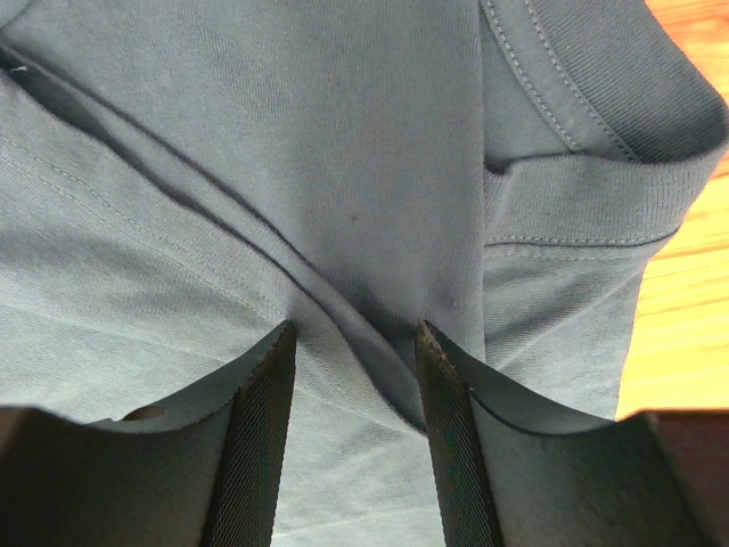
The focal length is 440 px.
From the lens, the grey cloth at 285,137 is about 4.7 inches away.
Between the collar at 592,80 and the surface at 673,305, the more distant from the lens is the surface at 673,305.
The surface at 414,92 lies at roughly 4.5 inches from the camera.
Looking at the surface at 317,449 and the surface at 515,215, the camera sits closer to the surface at 515,215.
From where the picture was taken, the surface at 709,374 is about 6.4 inches away.
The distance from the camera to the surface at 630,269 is 5.2 inches.
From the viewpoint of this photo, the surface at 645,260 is 5.1 inches away.
